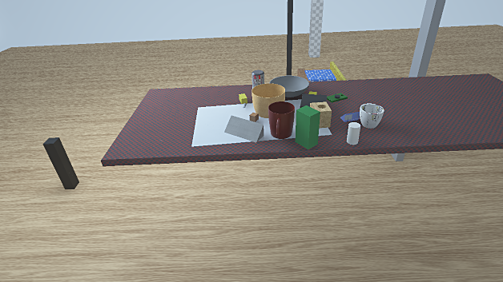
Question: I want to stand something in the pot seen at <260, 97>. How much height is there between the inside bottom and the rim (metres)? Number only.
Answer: 0.095

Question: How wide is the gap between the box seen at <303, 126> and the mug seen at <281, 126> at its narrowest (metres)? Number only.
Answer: 0.028

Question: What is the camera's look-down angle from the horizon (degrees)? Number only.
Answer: 35

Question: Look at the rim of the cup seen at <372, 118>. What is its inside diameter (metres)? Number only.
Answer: 0.073

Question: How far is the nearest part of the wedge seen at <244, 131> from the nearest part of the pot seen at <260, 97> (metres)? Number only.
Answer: 0.097

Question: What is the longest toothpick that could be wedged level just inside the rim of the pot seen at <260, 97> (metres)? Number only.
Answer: 0.130

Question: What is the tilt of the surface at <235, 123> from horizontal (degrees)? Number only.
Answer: 42

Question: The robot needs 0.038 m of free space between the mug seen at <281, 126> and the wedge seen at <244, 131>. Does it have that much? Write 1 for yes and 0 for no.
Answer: 0

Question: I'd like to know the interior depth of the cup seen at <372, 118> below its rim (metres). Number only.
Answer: 0.065

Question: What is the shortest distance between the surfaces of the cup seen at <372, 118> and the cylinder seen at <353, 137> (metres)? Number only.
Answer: 0.081

